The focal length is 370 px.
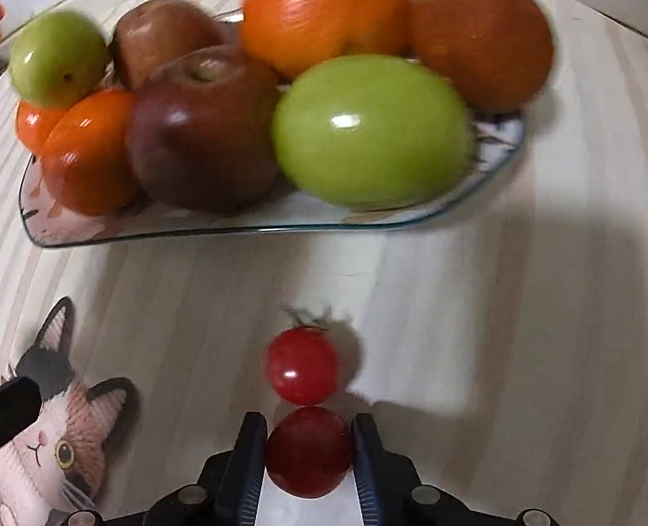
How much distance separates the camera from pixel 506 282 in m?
0.134

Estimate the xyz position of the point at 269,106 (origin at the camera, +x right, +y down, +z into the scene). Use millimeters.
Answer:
(-17, -53, 116)

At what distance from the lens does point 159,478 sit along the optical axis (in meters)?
0.129

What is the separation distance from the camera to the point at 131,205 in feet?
0.538

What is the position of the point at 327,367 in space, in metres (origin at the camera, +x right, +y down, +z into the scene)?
(0.001, 0.033, 0.117)

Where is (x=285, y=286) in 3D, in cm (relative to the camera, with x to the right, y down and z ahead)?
(-1.5, 0.9, 14.9)

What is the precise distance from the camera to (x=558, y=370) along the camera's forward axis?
0.118m

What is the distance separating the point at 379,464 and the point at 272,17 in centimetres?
15.1

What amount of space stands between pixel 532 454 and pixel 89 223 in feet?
0.724

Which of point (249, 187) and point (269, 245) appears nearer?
point (249, 187)

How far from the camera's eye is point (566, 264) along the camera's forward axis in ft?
0.431

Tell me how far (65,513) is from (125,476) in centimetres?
5.7

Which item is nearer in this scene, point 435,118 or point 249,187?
point 435,118

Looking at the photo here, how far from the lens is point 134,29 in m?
0.139

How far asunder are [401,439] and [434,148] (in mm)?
97

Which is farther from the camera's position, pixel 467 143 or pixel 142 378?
pixel 142 378

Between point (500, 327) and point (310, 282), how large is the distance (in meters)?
0.076

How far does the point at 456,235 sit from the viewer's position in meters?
0.144

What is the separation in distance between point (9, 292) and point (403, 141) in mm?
254

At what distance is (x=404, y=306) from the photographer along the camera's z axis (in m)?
0.137

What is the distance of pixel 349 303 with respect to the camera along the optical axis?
142mm
